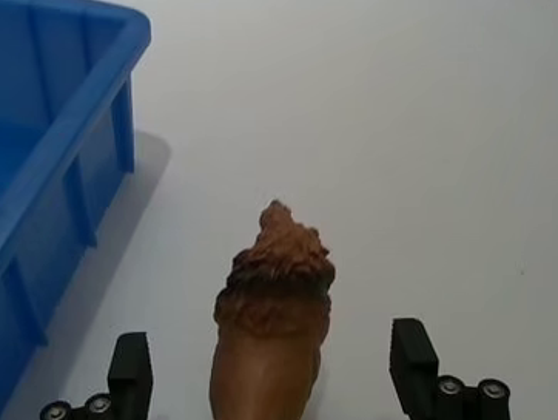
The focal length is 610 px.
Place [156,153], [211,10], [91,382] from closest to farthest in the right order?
[91,382]
[156,153]
[211,10]

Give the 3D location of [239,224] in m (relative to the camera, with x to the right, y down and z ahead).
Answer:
(-0.017, 0.006, 0.267)

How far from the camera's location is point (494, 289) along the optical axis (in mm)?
258

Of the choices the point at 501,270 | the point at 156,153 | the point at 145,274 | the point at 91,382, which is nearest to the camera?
the point at 91,382

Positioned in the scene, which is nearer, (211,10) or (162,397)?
(162,397)

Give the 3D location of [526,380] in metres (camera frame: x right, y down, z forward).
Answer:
(0.091, 0.063, 0.230)

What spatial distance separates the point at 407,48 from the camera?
1.248 ft

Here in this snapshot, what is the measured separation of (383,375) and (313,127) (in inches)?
5.56

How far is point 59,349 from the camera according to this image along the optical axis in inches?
8.50

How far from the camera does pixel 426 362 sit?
16.5 centimetres

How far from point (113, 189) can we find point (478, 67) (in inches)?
9.32

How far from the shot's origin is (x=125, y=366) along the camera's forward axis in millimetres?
162

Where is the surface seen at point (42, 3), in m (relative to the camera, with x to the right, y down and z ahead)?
(-0.098, -0.085, 0.244)

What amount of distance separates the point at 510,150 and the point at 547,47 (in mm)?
119

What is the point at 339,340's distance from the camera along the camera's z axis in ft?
0.77

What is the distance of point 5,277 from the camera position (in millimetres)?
175

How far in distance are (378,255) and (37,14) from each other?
0.578 ft

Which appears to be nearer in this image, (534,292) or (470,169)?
(534,292)

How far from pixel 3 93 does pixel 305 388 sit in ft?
0.66

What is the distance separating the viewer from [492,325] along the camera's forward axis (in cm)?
24.5

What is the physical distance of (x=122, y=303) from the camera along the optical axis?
0.764ft

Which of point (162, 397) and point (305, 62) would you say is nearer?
point (162, 397)

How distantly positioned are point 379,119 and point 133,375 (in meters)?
0.21
